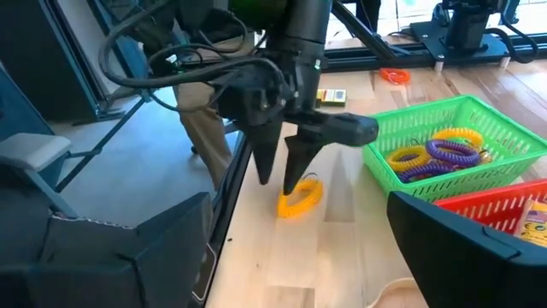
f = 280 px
### From where the camera sits, is the yellow packet at 532,225 farther or closer than the green basket at 408,124?
closer

### Which lateral direction should the green basket at 408,124 be displaced in so that it is horizontally centred in the frame, the camera remaining stationary?
left

### How should the gripper move sideways to line up with the yellow packet at 532,225: to the left or to the right?
right

### To get to the green basket at 408,124, which way along the depth axis does the red basket at 492,206 move, closer to the camera or farther from it?
farther

### Where is the green basket at 408,124 relative to the red basket at 492,206 in the image, left or right?
left

